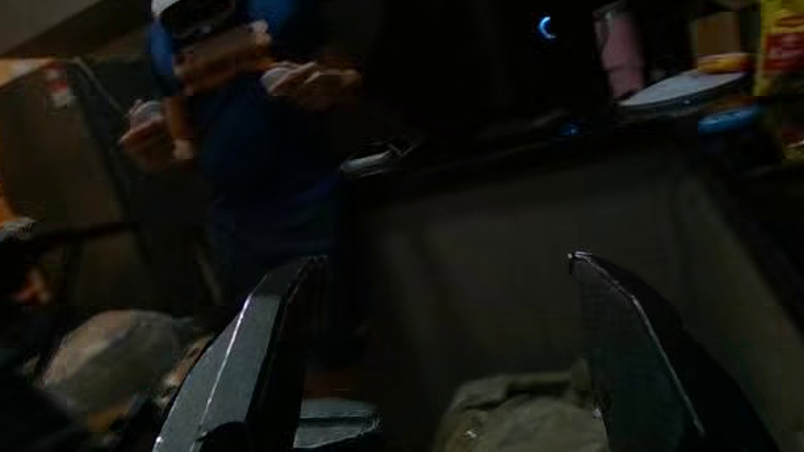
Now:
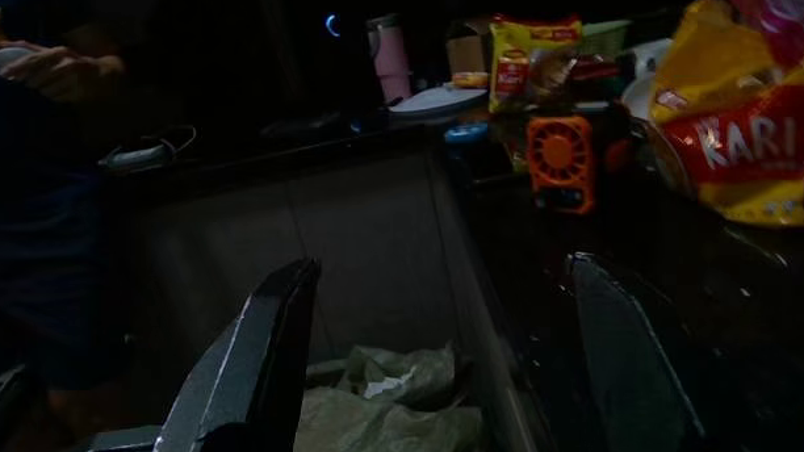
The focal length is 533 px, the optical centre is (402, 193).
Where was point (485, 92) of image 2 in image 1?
[743, 75]
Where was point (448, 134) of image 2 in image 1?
[704, 122]
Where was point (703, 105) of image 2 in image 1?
out of view
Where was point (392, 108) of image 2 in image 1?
[623, 102]
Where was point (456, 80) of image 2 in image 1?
[702, 66]
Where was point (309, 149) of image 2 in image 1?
[533, 148]
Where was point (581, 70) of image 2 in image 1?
out of view
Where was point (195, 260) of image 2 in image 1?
[419, 259]
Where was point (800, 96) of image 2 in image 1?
out of view
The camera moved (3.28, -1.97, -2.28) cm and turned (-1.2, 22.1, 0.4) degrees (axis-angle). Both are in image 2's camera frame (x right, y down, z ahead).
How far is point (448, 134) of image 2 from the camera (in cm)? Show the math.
In image 1: (704, 122)
Lens distortion: small
Corrected for the turn = (704, 122) rotated by (1.2, -22.1, -0.4) degrees = (472, 119)
Shift in x = 472 - 448 = 24 px
Pixels from centre = 472 - 402 = 70 px
Depth = (focal length * move right - pixels from centre * move ahead) / shift = (533 * 3.28 - 70 * (-2.28)) / 24 = (1748.24 - (-159.6)) / 24 = 1907.84 / 24 = 79.5 cm
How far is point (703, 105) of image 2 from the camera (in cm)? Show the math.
In image 1: out of view, so can't triangulate
Depth ~ 38.4 cm
